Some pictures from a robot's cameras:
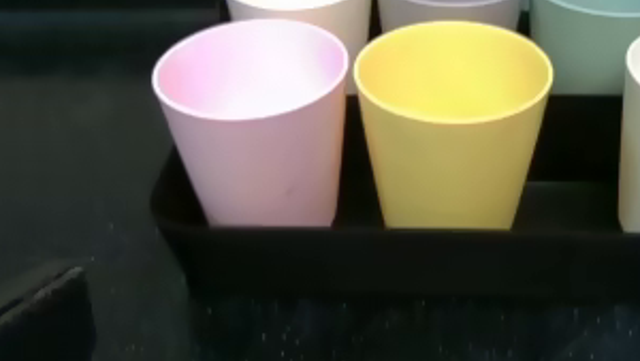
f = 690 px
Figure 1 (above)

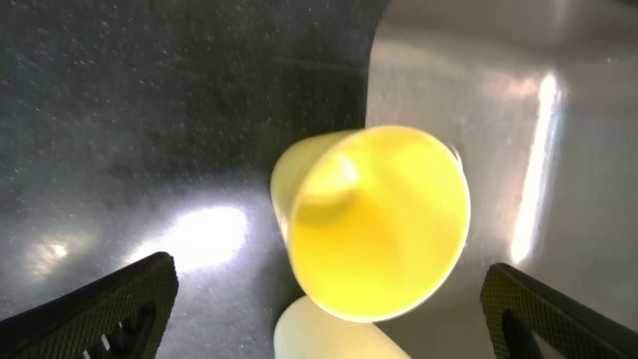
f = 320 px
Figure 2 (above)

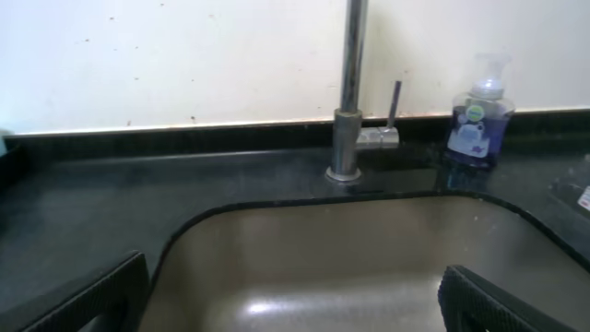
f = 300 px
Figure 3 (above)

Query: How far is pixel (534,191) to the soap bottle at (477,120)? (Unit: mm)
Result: ~123 mm
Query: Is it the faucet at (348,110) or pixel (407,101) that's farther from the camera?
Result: pixel (407,101)
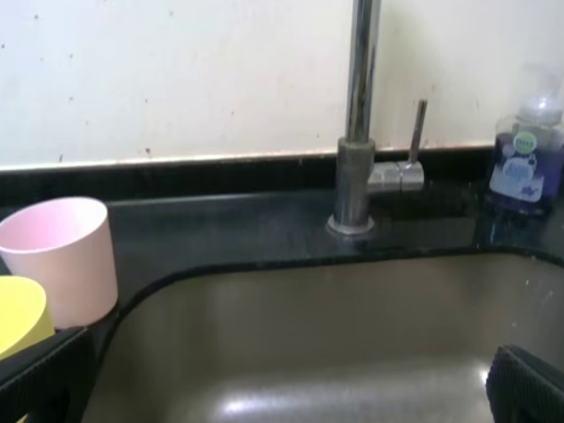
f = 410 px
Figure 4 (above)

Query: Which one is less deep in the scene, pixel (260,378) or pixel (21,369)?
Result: pixel (21,369)
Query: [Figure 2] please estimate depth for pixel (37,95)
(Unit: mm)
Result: ~147 mm
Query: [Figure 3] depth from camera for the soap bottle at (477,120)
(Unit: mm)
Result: ~448 mm
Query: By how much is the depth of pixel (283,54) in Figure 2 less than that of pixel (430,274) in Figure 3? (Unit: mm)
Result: 279 mm
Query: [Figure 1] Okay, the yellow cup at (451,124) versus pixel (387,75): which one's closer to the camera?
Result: the yellow cup at (451,124)
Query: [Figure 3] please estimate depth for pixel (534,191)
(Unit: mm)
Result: ~411 mm
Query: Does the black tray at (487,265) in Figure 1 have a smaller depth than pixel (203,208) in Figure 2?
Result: nope
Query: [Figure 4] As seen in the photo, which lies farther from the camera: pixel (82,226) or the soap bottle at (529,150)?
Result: the soap bottle at (529,150)
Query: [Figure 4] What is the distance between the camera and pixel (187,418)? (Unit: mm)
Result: ~411 mm
